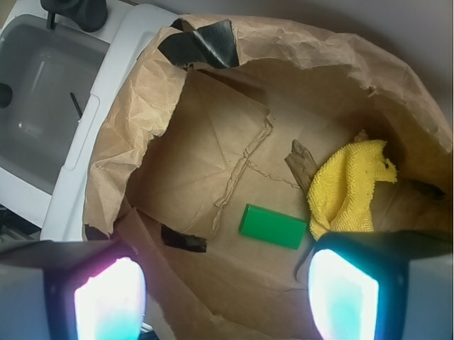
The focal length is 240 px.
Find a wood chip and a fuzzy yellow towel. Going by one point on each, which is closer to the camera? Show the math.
Wood chip: at (301, 163), depth ≈ 22.4 cm
Fuzzy yellow towel: at (349, 186), depth ≈ 19.6 cm
Comparison: 19.6 < 22.4
Closer: fuzzy yellow towel
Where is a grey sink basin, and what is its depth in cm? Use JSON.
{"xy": [42, 100], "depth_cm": 31.9}
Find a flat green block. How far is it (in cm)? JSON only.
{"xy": [273, 227], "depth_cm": 22.8}
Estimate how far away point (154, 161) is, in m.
0.237
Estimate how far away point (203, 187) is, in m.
0.237
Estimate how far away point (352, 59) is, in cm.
12.3
